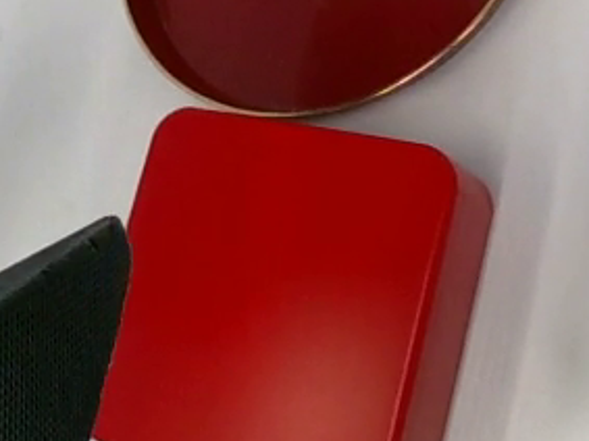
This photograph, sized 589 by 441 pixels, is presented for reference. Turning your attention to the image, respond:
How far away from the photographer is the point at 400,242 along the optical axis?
0.381 m

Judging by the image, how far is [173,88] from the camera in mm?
546

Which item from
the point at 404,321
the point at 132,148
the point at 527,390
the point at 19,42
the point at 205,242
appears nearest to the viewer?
the point at 404,321

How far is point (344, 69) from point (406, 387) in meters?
0.200

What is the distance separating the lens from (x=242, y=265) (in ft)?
1.375

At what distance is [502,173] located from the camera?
0.427 m

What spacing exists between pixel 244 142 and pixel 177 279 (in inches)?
3.11

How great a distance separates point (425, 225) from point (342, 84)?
137 millimetres

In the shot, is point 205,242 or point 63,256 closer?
point 63,256

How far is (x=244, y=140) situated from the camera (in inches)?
16.98

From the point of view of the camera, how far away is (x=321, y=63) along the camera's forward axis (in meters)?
0.489

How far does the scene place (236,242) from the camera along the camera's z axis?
1.389 ft

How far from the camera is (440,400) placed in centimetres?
40.5

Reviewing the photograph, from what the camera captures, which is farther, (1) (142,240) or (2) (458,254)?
(1) (142,240)

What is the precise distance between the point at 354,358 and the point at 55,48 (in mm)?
355

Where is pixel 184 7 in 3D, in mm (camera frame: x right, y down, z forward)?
(-74, -144, 549)

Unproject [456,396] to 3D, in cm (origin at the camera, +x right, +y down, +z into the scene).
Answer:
(8.3, 9.0, 42.0)

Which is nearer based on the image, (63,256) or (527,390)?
(63,256)

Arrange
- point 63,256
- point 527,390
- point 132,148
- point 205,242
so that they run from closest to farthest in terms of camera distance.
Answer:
point 63,256
point 527,390
point 205,242
point 132,148

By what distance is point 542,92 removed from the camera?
0.423 meters

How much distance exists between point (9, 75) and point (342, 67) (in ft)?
0.912

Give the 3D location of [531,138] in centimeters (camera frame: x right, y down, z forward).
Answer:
(12.6, -4.3, 42.1)

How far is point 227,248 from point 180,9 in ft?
0.673
